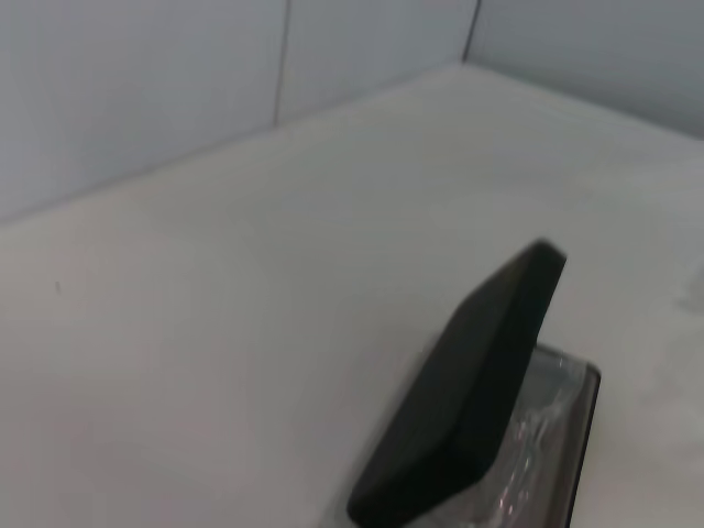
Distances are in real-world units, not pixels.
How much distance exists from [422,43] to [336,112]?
0.630 ft

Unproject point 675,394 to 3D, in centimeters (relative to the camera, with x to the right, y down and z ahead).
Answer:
(18.1, 6.9, 36.9)

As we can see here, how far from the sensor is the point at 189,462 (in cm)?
28.0

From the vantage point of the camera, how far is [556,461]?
12.10 inches

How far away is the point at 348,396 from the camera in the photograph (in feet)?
1.07

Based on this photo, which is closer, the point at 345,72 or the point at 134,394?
the point at 134,394

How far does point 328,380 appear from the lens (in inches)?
13.12

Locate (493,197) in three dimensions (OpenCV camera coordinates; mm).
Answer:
(119, -56, 536)

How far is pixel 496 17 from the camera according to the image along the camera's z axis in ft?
2.76

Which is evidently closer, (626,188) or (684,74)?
(626,188)

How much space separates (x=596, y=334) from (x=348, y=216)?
180 millimetres

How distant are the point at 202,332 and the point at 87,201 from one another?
0.470ft

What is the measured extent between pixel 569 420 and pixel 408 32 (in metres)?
0.51

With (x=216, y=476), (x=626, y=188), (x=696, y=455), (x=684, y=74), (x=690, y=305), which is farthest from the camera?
(x=684, y=74)

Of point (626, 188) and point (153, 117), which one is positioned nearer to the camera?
point (153, 117)

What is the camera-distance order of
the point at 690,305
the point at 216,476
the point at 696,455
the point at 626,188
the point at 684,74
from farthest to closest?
the point at 684,74
the point at 626,188
the point at 690,305
the point at 696,455
the point at 216,476

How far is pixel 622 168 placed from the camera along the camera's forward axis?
63.2 cm

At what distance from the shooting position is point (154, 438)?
28.8cm

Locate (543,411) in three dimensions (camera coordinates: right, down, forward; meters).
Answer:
(0.097, 0.071, 0.330)

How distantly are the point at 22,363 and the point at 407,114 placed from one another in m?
0.45

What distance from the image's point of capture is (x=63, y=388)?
301 mm

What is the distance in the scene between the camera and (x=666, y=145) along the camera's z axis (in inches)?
27.91

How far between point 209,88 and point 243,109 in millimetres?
47
